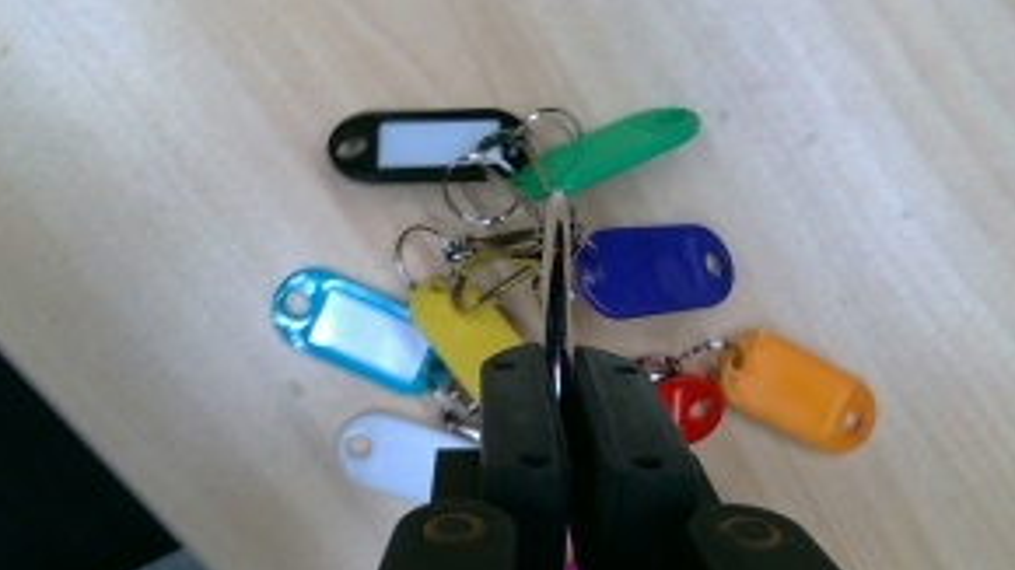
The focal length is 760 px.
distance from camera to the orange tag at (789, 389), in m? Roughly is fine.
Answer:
Relative to the camera, the orange tag at (789, 389) sits at a depth of 0.19 metres.
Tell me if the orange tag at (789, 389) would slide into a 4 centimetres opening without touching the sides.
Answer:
yes
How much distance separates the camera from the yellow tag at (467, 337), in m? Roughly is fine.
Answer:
Measured from the camera, the yellow tag at (467, 337) is 0.18 metres away.
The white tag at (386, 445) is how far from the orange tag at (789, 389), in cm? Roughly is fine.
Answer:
The distance from the orange tag at (789, 389) to the white tag at (386, 445) is 10 centimetres.
